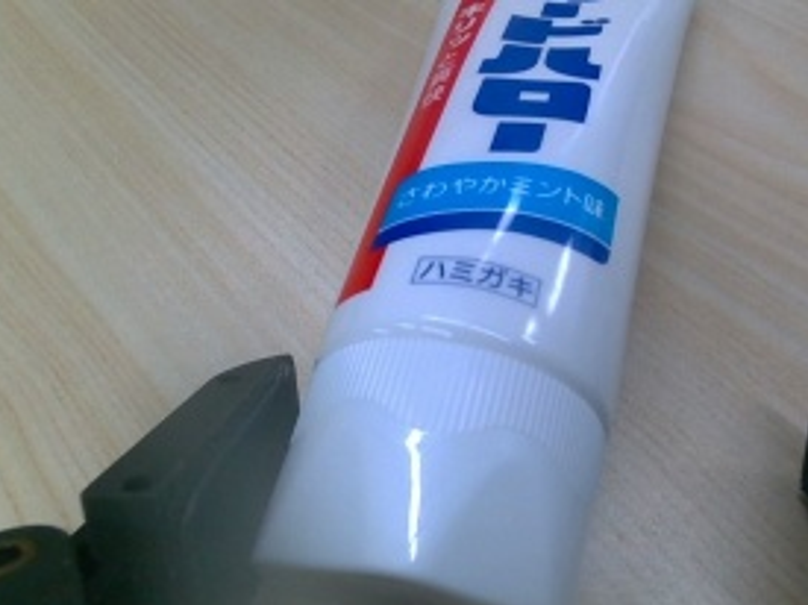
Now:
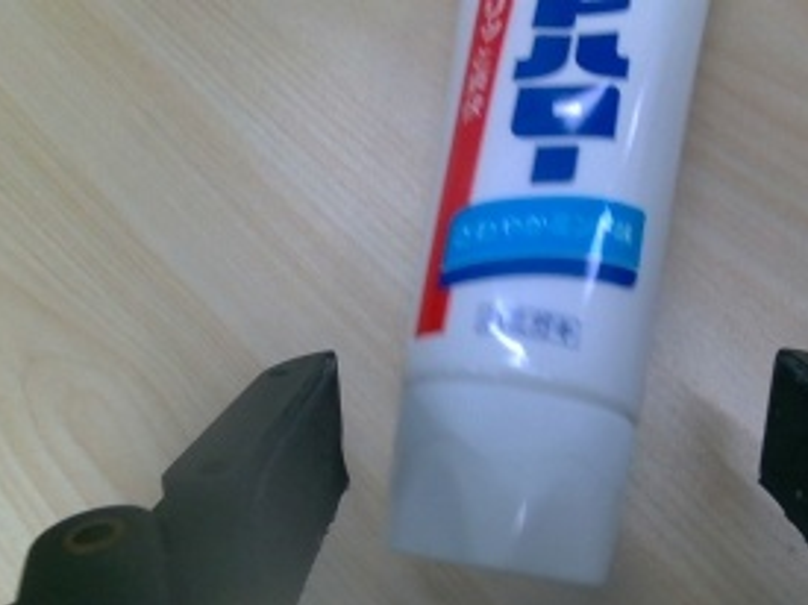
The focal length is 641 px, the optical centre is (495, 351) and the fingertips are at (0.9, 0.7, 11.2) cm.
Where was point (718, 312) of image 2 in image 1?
[700, 352]
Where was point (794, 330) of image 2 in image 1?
[784, 373]
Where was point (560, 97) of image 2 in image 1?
[528, 87]
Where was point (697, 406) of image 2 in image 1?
[682, 455]
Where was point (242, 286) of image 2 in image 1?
[150, 302]
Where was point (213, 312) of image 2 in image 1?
[107, 328]
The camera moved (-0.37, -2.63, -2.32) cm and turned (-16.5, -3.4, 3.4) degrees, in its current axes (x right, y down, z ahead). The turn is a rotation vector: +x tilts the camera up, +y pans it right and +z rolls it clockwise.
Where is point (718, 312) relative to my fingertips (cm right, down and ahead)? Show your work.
Match in image 1: (700, 352)
Lens distortion: small
Corrected for the turn = (700, 352) rotated by (16.5, 3.4, -3.4) degrees = (748, 146)
Shift in y = 146 − 312 = -166 px
Pixels from centre = 146 − 351 = -205 px
Depth = (focal length × move down − pixels from centre × move ahead) ÷ shift = (641 × (-2.63) − (-205) × (-2.32)) ÷ (-166) = (-1685.83 − 475.6) ÷ (-166) = -2161.43 ÷ (-166) = 13.0 cm
Right of the camera = (x − centre x) × depth ÷ focal length = (718 − 495) × 13.0 ÷ 641 = 4.5 cm
Down from the camera = (y − centre y) × depth ÷ focal length = (312 − 351) × 13.0 ÷ 641 = -0.8 cm
From the fingertips = (right, down, depth) − fingertips = (4.5, -0.8, 13.0) − (0.9, 0.7, 11.2) = (3.6, -1.5, 1.8) cm
Between the fingers? no
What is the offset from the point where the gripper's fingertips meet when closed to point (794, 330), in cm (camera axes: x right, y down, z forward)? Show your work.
Match in image 1: (784, 373)
Lens distortion: small
Corrected for the turn = (784, 373) rotated by (16.5, 3.4, -3.4) degrees = (838, 163)
Shift in y = 163 − 330 = -167 px
Pixels from centre = 163 − 351 = -188 px
Depth = (focal length × move down − pixels from centre × move ahead) ÷ shift = (641 × (-2.63) − (-188) × (-2.32)) ÷ (-167) = (-1685.83 − 436.16) ÷ (-167) = -2121.99 ÷ (-167) = 12.7 cm
Right of the camera = (x − centre x) × depth ÷ focal length = (794 − 495) × 12.7 ÷ 641 = 5.9 cm
Down from the camera = (y − centre y) × depth ÷ focal length = (330 − 351) × 12.7 ÷ 641 = -0.4 cm
From the fingertips = (right, down, depth) − fingertips = (5.9, -0.4, 12.7) − (0.9, 0.7, 11.2) = (5.0, -1.1, 1.5) cm
Between the fingers? no
